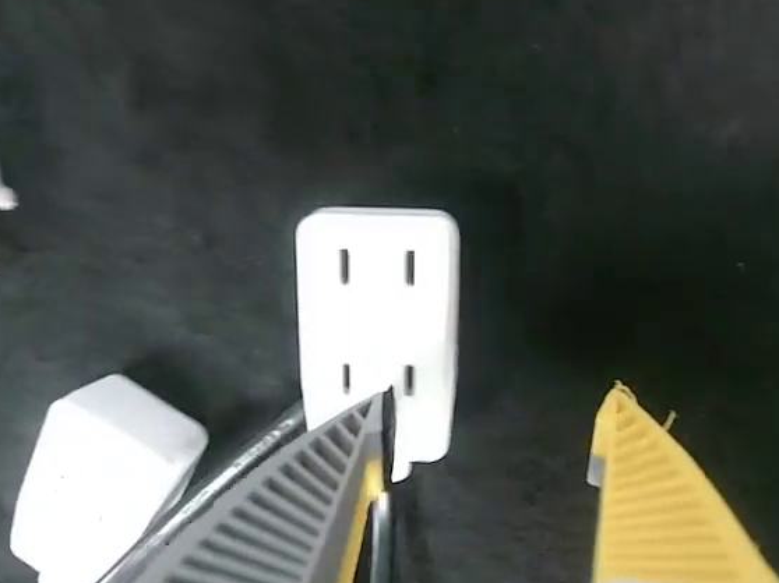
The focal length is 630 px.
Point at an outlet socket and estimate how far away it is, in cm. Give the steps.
Pixel: (377, 322)
Edges: (299, 345), (457, 345)
Size in the image = 457 − 299 = 158 px
Real size ≈ 3.3 cm
Distance = focal length × real size / size in the image = 630 × 3.3 / 158 = 13.2 cm
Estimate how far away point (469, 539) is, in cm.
15.1
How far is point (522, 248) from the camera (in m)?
0.135
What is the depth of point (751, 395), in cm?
13.3
